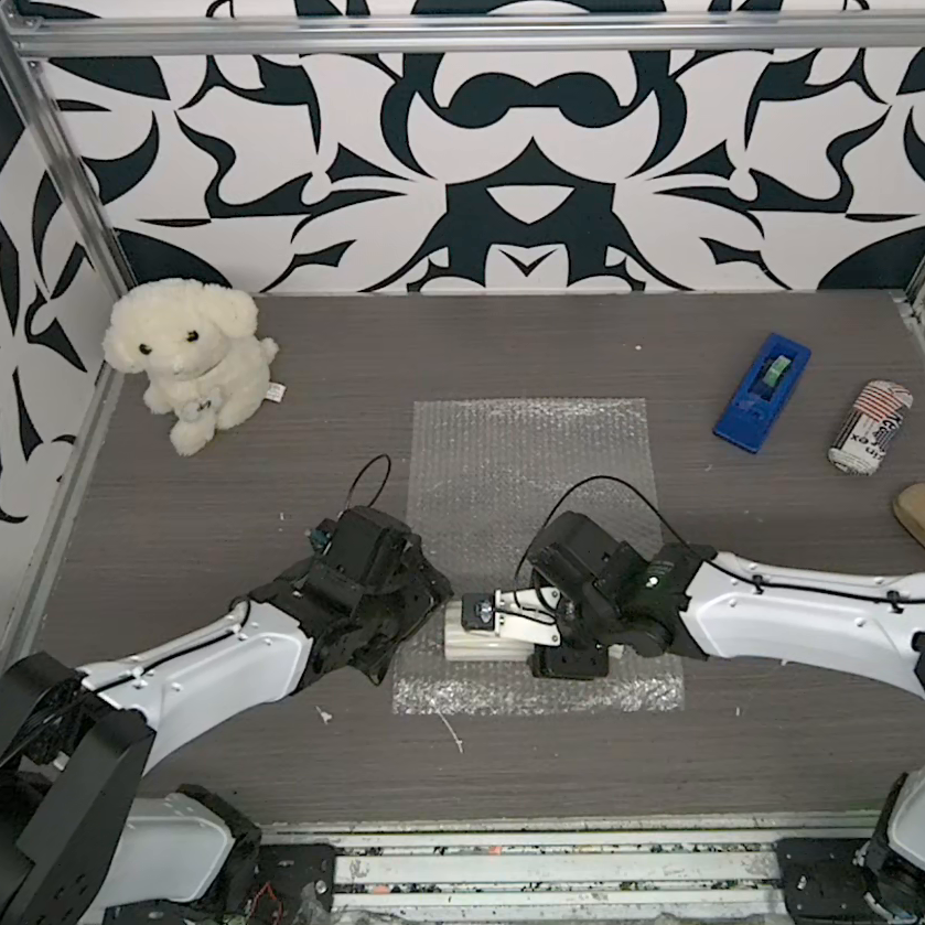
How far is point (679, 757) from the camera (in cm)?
83.2
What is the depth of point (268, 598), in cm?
65.1
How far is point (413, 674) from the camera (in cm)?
87.4
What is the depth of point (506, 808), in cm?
80.8
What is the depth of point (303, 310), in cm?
124.2
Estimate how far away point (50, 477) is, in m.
1.091
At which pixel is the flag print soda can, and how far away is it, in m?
(862, 439), 1.029 m
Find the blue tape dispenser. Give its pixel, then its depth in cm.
(763, 394), 105.5 cm
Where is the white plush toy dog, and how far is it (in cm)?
(199, 348), 94.5 cm
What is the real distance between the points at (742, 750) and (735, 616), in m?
0.354
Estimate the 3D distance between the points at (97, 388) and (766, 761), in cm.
98.2
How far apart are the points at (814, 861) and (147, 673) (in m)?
0.625
